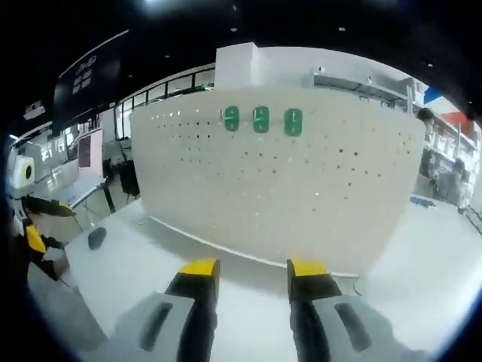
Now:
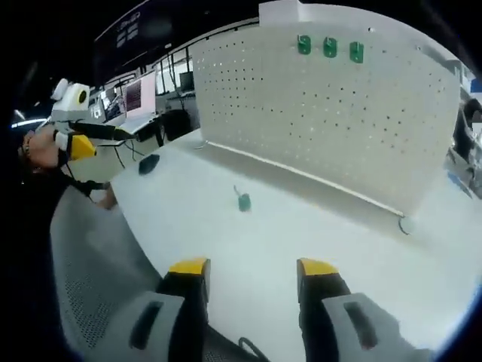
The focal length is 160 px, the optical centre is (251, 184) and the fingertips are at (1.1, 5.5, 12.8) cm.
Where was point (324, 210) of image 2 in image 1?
[269, 297]
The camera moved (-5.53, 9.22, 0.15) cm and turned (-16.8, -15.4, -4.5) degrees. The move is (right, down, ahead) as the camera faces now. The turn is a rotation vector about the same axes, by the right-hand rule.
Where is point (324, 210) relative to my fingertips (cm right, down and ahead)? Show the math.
Same point in image 1: (269, 297)
Lens distortion: too large to triangulate
Estimated depth ~ 30.3 cm
Right of the camera ~ 15.1 cm
Down from the camera ~ 5.3 cm
Offset = (right, down, depth) - fingertips = (15.1, 5.3, 30.3) - (1.1, 5.5, 12.8) = (14.0, -0.2, 17.5) cm
Between the fingers? no
